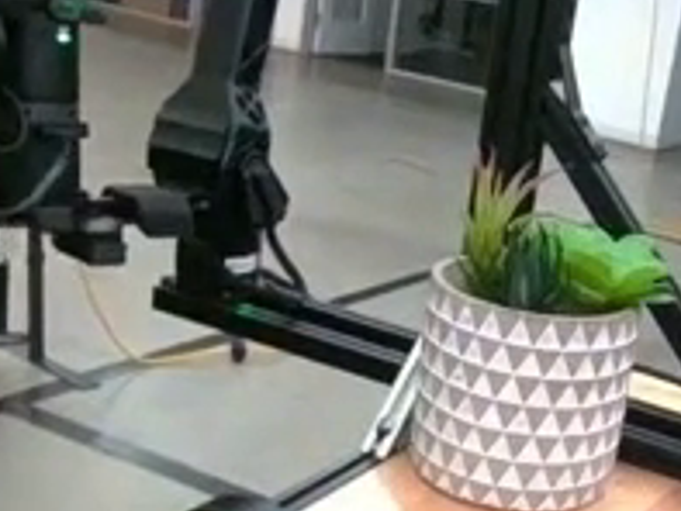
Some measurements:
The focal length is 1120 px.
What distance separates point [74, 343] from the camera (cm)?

323.8

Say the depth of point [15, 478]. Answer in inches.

97.0

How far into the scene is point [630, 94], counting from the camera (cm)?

528.8

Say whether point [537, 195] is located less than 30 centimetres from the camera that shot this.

No.

